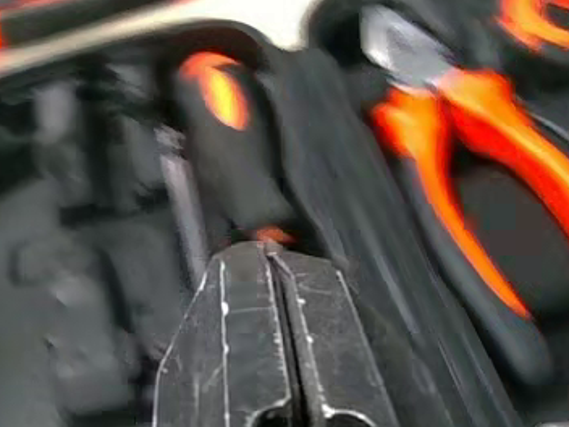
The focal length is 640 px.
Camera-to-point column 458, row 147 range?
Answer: Approx. 19.8 centimetres.
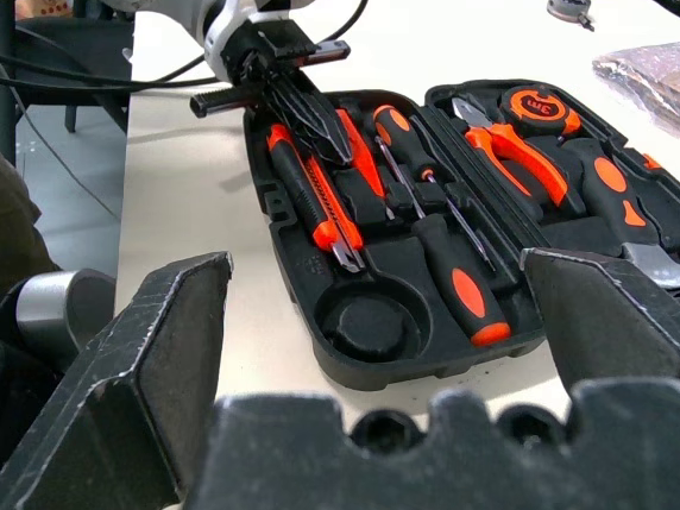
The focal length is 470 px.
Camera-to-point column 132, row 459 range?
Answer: Approx. 6.0 centimetres.
